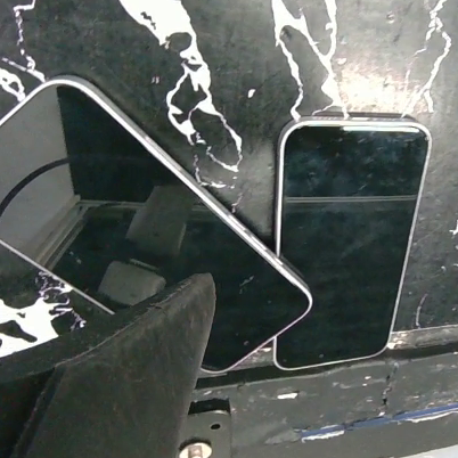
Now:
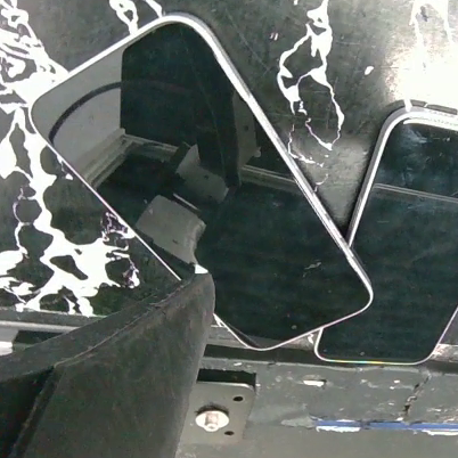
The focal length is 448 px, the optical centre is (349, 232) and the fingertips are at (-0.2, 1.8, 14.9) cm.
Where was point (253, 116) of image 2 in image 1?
[152, 155]
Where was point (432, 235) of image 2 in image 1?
[352, 230]
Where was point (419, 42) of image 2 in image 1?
[290, 60]
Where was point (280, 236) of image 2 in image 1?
[209, 259]
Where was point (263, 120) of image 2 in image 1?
[163, 156]
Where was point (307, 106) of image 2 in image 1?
[203, 136]
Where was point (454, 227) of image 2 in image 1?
[371, 218]
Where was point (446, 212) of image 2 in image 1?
[359, 206]
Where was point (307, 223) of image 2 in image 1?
[230, 243]
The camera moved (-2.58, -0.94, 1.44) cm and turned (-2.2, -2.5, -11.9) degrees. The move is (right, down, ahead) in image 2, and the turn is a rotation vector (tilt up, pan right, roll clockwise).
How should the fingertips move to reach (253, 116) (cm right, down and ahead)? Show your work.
Match in image 1: (152, 155)
Lens distortion: small
With the camera's turn undone = (152, 155) rotated by (2.2, 2.5, 11.9) degrees = (195, 102)
Parallax in x = 195 - 253 = -58 px
Pixels from centre = 195 - 349 = -154 px
Depth = (focal length × move right - pixels from centre × move ahead) / parallax = (448 × (-2.58) - (-154) × 1.44) / (-58) = (-1155.84 - (-221.76)) / (-58) = -934.08 / (-58) = 16.1 cm
Right of the camera = (x - centre x) × depth / focal length = (253 - 349) × 16.1 / 448 = -3.5 cm
Down from the camera = (y - centre y) × depth / focal length = (116 - 232) × 16.1 / 448 = -4.2 cm
From the fingertips = (right, down, depth) - fingertips = (-3.5, -4.2, 16.1) - (-0.2, 1.8, 14.9) = (-3.3, -6.0, 1.2) cm
If I closed now, would that point be between the fingertips? no
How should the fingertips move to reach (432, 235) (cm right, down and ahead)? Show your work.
Match in image 1: (352, 230)
Lens distortion: small
With the camera's turn undone = (352, 230) rotated by (2.2, 2.5, 11.9) degrees = (374, 216)
Parallax in x = 374 - 432 = -58 px
Pixels from centre = 374 - 349 = 25 px
Depth = (focal length × move right - pixels from centre × move ahead) / parallax = (448 × (-2.58) - 25 × 1.44) / (-58) = (-1155.84 - 36) / (-58) = -1191.84 / (-58) = 20.5 cm
Right of the camera = (x - centre x) × depth / focal length = (432 - 349) × 20.5 / 448 = 3.8 cm
Down from the camera = (y - centre y) × depth / focal length = (235 - 232) × 20.5 / 448 = 0.1 cm
From the fingertips = (right, down, depth) - fingertips = (3.8, 0.1, 20.5) - (-0.2, 1.8, 14.9) = (4.0, -1.7, 5.6) cm
If I closed now, would that point be between the fingertips? no
